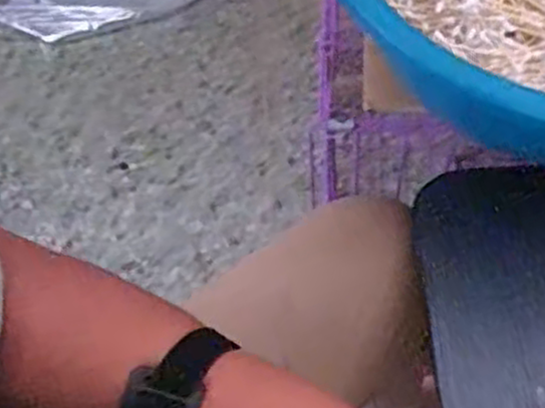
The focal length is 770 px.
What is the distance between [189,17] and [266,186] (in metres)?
0.342

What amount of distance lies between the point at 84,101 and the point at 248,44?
278 millimetres

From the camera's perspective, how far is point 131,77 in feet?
4.144

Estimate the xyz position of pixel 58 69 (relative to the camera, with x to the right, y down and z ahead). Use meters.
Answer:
(-0.328, -0.207, 1.249)

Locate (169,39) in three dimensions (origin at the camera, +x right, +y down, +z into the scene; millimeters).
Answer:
(-165, -266, 1288)

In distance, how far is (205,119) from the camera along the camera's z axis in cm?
122.1

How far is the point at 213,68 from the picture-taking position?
1.270 meters

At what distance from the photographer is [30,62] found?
126.2cm

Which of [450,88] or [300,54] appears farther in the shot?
[300,54]

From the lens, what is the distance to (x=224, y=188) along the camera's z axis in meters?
1.158

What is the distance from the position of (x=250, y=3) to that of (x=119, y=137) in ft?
1.085

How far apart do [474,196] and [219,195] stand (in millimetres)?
634

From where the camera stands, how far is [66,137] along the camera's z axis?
1202 mm

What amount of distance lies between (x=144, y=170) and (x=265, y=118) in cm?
20.2

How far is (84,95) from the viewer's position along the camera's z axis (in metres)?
1.236

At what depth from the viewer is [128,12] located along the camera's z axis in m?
1.287

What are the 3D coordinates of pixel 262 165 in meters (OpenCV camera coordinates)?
(-0.014, -0.057, 1.179)

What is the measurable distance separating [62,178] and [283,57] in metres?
0.396

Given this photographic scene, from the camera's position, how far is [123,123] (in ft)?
3.984
